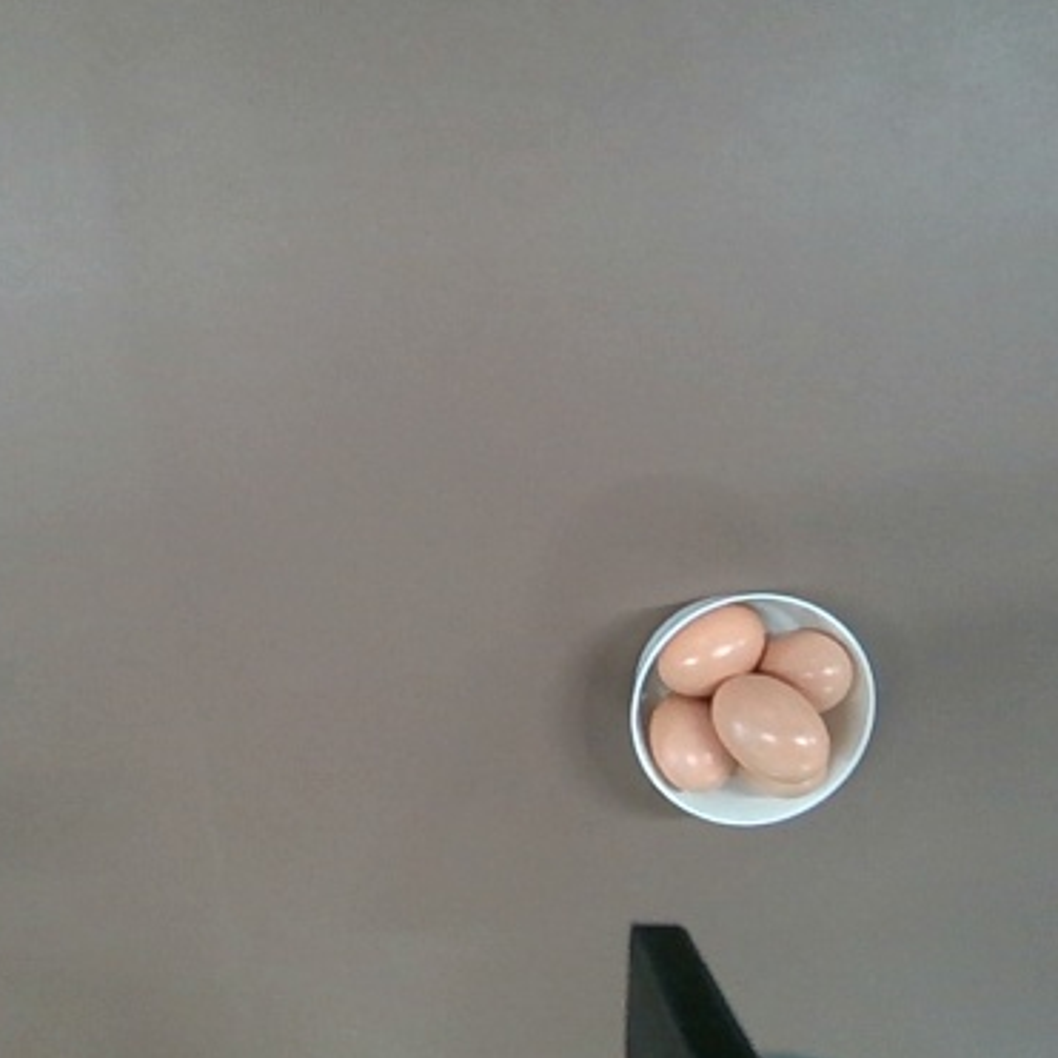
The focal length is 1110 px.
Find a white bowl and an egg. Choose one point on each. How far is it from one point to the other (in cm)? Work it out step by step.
White bowl: at (742, 808), depth ~ 53.8 cm
Egg: at (717, 645), depth ~ 52.1 cm
Offset across the image ~ 8.3 cm
Depth offset = 53.8 - 52.1 = 1.7 cm
Straight-line distance = sqrt(offset across the image**2 + depth offset**2) = sqrt(8.3**2 + 1.7**2) = 8.5 cm
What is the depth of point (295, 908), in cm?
60.1
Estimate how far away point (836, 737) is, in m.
0.54
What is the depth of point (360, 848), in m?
0.59
